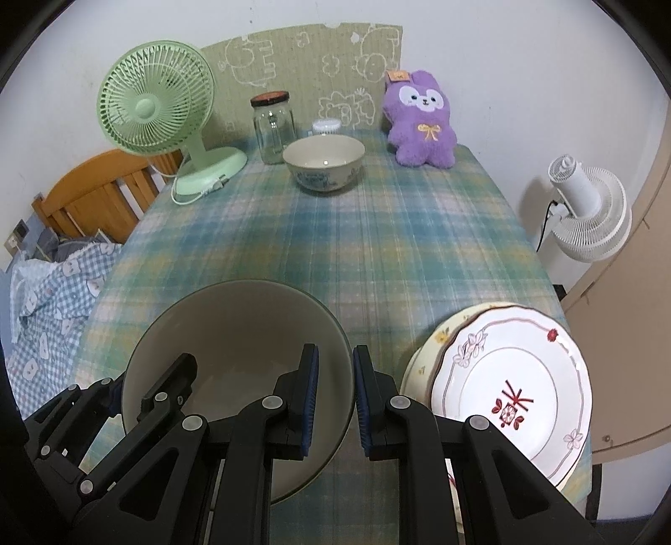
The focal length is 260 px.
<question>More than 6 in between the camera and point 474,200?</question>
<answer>Yes</answer>
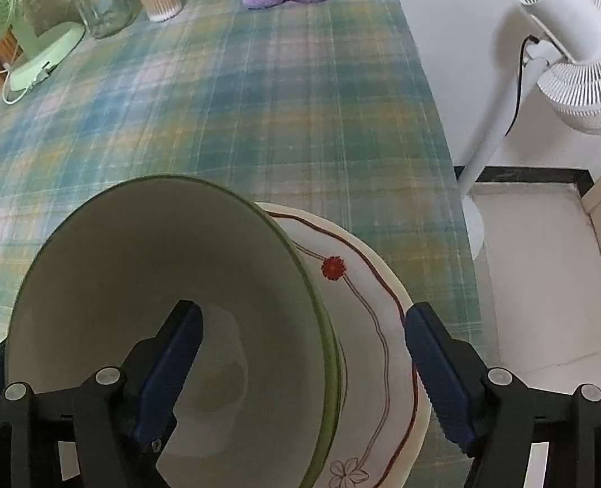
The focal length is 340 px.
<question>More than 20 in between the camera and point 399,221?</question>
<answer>No</answer>
